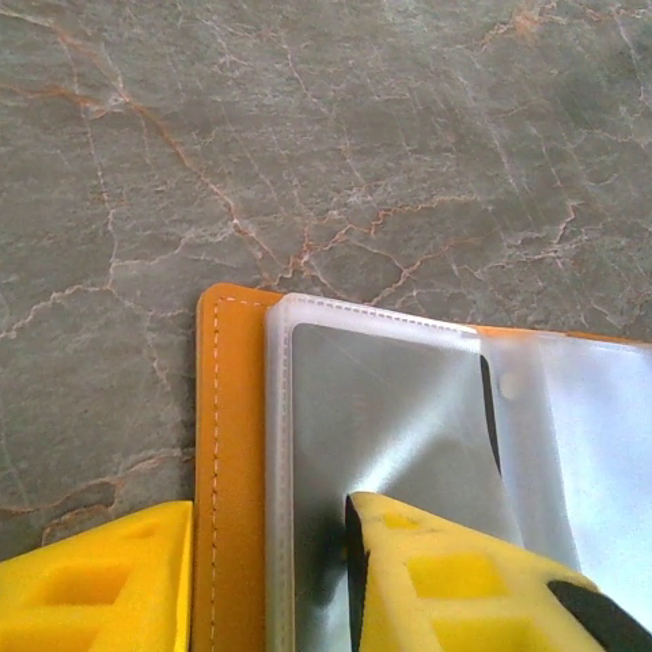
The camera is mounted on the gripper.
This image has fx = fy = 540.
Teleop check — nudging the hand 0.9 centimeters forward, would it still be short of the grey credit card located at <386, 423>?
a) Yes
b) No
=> a)
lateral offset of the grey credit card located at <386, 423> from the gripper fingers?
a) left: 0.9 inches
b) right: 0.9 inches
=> b)
